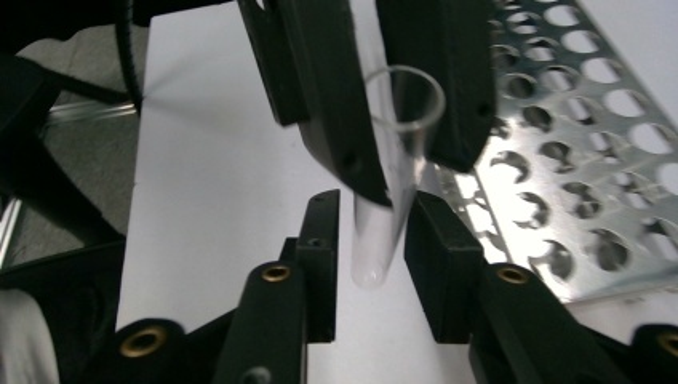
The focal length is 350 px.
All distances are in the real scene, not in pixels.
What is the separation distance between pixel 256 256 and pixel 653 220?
0.213 metres

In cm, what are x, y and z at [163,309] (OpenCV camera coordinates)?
(-11.4, 7.6, 22.6)

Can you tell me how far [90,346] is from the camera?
321 millimetres

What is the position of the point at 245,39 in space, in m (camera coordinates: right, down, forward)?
(-0.090, -0.150, 0.337)

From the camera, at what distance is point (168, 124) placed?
0.978 ft

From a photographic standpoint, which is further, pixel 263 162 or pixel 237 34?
pixel 237 34

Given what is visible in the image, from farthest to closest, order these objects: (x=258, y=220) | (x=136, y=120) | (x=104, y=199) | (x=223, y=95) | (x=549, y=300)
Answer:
(x=136, y=120) > (x=104, y=199) > (x=223, y=95) > (x=258, y=220) > (x=549, y=300)

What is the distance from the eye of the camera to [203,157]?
278 mm

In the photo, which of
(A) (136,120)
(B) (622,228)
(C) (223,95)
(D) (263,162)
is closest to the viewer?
(B) (622,228)

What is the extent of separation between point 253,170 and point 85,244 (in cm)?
39.5

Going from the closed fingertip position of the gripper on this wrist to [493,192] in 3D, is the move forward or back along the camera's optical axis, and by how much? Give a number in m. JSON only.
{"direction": "forward", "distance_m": 0.049}

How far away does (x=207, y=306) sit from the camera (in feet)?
0.735

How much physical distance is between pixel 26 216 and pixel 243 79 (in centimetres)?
121.1

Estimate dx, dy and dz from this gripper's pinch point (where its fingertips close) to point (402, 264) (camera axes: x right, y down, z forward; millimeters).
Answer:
(32, 38, 112)

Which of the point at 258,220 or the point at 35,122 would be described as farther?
the point at 35,122

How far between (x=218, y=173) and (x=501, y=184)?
0.202 metres

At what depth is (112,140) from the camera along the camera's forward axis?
47.11 inches

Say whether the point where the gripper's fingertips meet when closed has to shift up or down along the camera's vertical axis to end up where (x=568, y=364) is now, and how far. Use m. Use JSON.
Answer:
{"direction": "down", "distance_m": 0.016}

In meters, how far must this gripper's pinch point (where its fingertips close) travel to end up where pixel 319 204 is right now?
0.022

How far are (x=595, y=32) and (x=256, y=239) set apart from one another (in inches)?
9.65

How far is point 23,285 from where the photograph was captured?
1.390 feet

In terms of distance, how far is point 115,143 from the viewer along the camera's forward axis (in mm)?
1188

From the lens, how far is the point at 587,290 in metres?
0.138

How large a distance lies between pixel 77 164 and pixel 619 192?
1.432 meters

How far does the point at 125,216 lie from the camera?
3.449 feet

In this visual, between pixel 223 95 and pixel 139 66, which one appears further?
pixel 139 66

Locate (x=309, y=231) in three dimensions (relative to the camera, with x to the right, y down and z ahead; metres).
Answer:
(-0.007, 0.009, 0.081)
